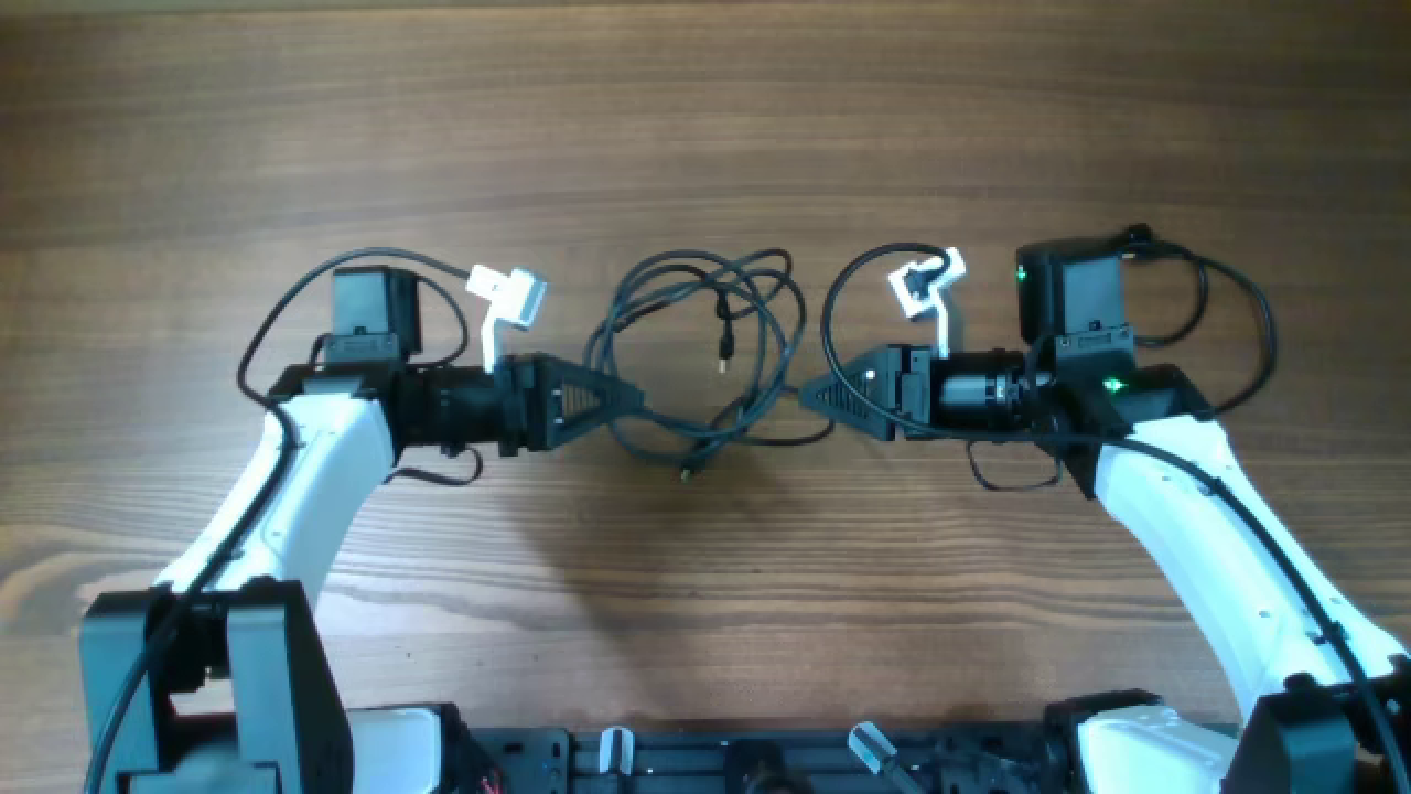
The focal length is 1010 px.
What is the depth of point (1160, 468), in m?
0.54
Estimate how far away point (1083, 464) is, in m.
0.59
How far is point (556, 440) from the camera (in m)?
0.72
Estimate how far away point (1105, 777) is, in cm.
64.7
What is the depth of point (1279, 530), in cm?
49.6
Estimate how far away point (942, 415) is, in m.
0.70
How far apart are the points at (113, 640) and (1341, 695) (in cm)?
52.2
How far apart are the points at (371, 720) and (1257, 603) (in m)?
0.48
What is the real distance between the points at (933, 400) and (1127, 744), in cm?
24.3
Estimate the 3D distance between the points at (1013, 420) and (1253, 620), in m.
0.24
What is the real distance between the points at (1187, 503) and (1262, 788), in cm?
14.2
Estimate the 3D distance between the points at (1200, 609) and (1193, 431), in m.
0.10
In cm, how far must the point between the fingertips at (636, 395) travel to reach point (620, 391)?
1.4
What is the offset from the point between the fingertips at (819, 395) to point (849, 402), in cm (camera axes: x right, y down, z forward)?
2.6, 0.5, 2.1
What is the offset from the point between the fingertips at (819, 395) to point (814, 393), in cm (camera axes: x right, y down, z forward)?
-0.7, -0.2, -3.6
